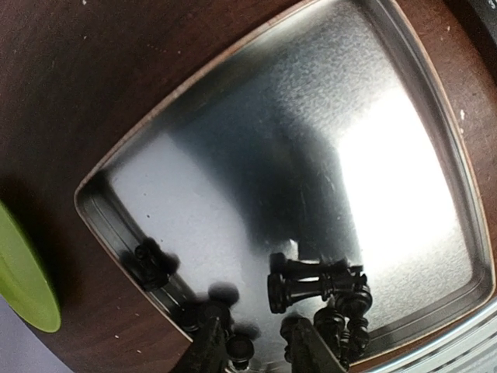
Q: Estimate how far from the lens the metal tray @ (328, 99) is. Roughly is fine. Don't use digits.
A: Nine centimetres.
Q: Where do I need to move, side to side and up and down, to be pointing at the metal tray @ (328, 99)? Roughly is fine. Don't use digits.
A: Right by three centimetres / up by eight centimetres.
